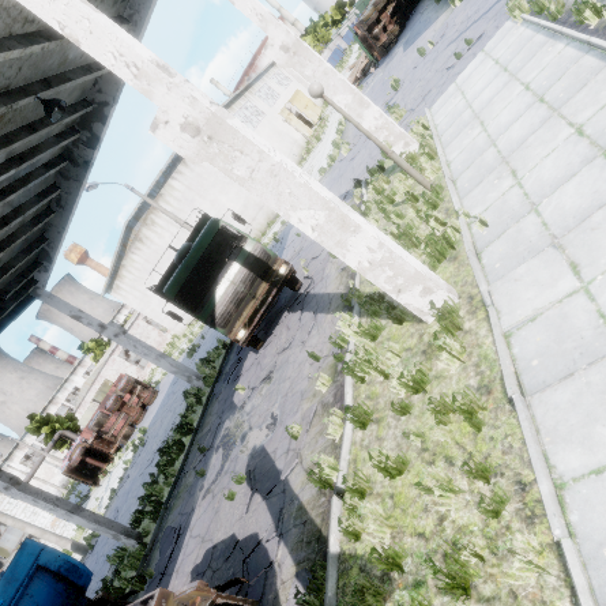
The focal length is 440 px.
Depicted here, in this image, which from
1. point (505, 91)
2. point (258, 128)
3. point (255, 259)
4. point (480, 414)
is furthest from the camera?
point (258, 128)

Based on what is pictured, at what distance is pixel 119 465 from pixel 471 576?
98.1 ft

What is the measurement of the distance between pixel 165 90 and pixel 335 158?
1970cm

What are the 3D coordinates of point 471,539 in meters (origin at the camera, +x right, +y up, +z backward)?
(1.62, -2.28, -4.07)

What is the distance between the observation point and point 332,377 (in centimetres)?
873

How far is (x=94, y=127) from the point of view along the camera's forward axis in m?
13.1

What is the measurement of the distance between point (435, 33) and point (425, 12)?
819cm

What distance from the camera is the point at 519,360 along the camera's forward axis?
4.91 meters

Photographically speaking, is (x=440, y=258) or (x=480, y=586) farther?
(x=440, y=258)

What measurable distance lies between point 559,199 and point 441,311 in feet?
6.98

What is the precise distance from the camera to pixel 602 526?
10.6ft

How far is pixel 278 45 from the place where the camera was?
11.2 meters

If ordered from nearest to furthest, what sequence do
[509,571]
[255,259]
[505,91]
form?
[509,571] → [505,91] → [255,259]

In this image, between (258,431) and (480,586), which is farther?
(258,431)

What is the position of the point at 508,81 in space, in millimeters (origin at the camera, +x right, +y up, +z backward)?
(4538, 4869, -9940)

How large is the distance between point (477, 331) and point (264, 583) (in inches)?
195

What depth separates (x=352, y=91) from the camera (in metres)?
11.6

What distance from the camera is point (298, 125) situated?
152 feet

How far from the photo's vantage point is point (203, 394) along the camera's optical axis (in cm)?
1820

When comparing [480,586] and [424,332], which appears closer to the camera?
[480,586]

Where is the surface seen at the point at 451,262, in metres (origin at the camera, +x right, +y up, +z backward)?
(2.51, 0.67, -7.45)

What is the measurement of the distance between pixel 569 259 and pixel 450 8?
20.8 metres

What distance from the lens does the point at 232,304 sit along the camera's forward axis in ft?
42.2
